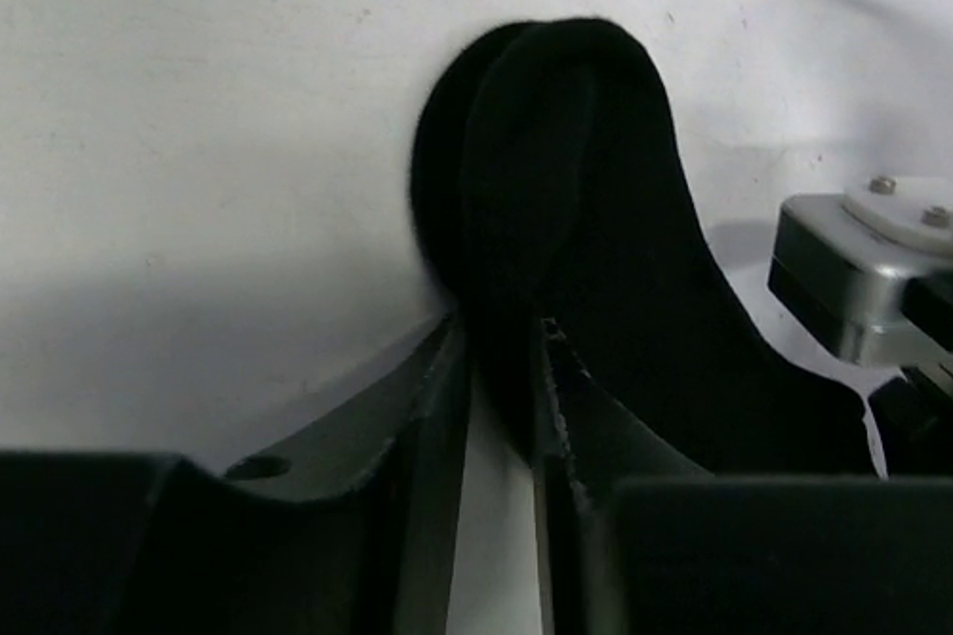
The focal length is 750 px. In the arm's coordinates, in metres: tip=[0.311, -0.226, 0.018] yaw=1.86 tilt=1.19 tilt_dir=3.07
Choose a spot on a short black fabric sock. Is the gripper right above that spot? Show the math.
Short black fabric sock: at (555, 212)
Where the gripper would land: (491, 334)
Offset right in the image ≈ 0.017 m
Offset up in the image ≈ 0.027 m
Image right, in the arm's axes = (cos(yaw), sin(yaw)) = (cos(1.86), sin(1.86)) = (-0.285, 0.958)
Image up, in the arm's axes = (-sin(yaw), cos(yaw)) = (-0.958, -0.285)
Move = offset right × image right + offset up × image up = 0.017 × (-0.285, 0.958) + 0.027 × (-0.958, -0.285) = (-0.031, 0.009) m
Target = tip + move = (0.311, -0.226) + (-0.031, 0.009) = (0.280, -0.217) m
Length of the move = √((-0.031)² + 0.009²) = 0.032 m
Lined up (within 0.02 m)? 0.032 ≥ 0.02, so no
